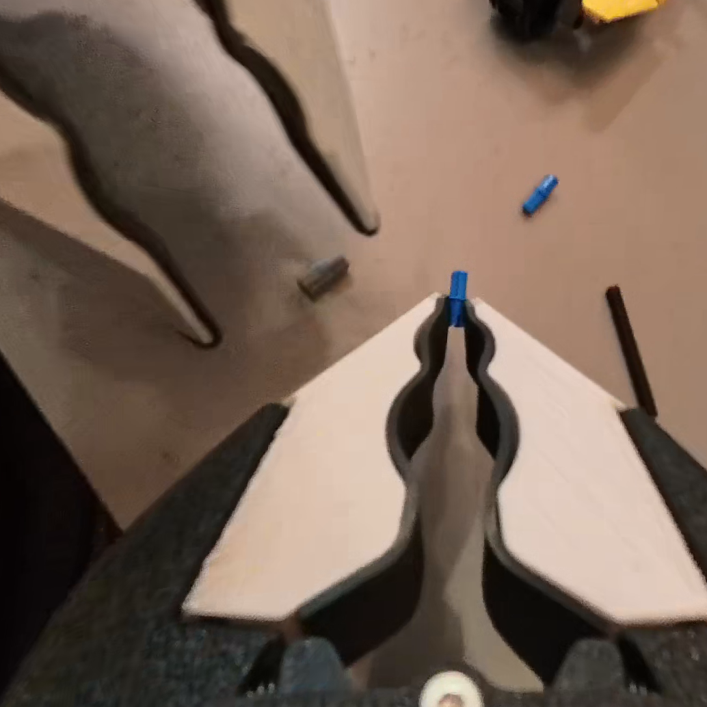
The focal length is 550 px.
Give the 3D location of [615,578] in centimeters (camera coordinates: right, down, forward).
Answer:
(3.2, 2.8, 6.2)

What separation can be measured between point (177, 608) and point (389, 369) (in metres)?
0.053

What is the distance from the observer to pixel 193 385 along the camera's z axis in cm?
17.7

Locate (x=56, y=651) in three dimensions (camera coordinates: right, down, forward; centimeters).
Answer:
(-3.1, 3.2, 6.8)

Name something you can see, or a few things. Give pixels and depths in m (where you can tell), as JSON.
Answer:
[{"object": "small blue pin", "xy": [457, 297]}, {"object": "black axle", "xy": [630, 349], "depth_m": 0.169}]

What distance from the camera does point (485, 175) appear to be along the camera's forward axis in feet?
0.628

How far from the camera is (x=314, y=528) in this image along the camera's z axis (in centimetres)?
7.6

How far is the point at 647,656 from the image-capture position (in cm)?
5.5

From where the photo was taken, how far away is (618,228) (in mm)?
185

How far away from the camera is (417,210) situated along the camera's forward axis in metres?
0.189

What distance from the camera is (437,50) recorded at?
0.672ft

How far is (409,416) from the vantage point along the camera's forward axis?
100 millimetres
